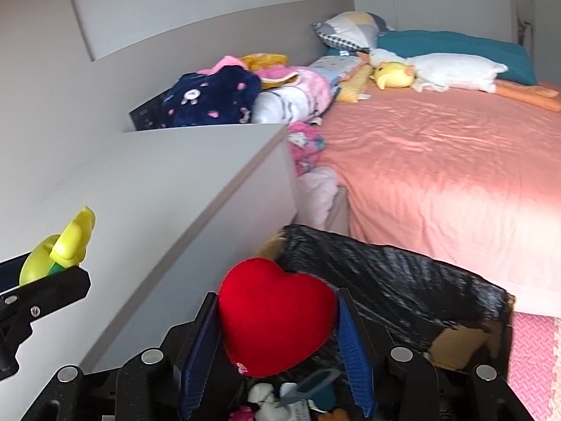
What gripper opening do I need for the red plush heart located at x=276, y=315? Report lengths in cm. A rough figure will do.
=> A gripper closing on the red plush heart located at x=276, y=315 needs an opening of about 4 cm.
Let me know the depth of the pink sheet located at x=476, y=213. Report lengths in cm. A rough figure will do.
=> The camera's distance to the pink sheet located at x=476, y=213 comes out to 67 cm.
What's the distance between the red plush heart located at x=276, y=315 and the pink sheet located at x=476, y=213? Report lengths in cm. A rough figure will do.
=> From the red plush heart located at x=276, y=315 to the pink sheet located at x=476, y=213 it is 78 cm.
